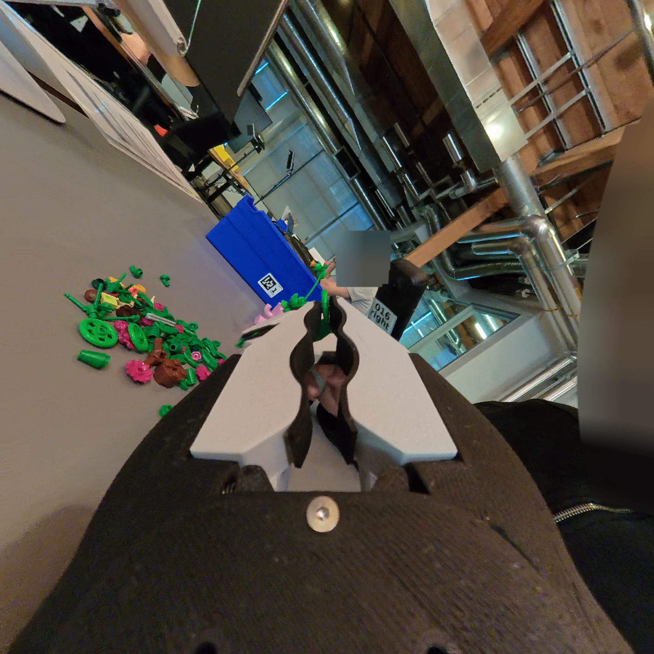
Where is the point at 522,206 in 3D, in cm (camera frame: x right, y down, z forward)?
(175.5, -108.3, 246.0)

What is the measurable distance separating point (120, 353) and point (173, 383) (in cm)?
3.3

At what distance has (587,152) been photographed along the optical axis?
218.1cm

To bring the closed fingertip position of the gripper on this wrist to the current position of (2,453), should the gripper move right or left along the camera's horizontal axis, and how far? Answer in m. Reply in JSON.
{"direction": "left", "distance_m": 0.106}

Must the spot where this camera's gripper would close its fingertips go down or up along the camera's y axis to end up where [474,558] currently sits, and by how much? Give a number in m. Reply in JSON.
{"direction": "down", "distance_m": 0.052}

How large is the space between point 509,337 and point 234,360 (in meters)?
3.59

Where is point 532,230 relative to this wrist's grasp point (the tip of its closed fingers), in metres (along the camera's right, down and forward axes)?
(1.720, -0.795, 2.140)

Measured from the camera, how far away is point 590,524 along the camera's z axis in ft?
0.77

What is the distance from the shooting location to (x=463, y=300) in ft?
14.41

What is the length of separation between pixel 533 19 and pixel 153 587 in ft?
12.40

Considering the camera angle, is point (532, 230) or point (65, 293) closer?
point (65, 293)

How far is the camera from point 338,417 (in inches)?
13.87

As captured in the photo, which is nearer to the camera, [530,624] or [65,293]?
[530,624]

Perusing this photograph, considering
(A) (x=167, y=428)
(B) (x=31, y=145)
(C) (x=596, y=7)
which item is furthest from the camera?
(C) (x=596, y=7)

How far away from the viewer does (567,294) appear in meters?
2.40

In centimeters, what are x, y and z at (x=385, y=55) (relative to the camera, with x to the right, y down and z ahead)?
(73.1, -339.5, 343.3)

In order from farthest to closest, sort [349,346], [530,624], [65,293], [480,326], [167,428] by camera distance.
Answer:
[480,326], [65,293], [349,346], [167,428], [530,624]

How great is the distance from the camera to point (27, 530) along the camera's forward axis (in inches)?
3.29

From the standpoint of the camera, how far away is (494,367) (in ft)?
10.10

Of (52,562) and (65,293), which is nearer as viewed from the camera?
(52,562)

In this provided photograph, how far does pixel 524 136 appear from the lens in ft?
7.55

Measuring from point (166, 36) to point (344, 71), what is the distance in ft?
16.29

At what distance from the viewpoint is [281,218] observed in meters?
2.52

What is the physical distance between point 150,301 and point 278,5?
0.43m

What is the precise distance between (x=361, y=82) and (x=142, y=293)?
17.334ft

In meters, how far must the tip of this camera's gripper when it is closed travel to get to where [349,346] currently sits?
0.06

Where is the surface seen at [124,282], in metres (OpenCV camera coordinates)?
(-0.149, -0.032, 0.201)
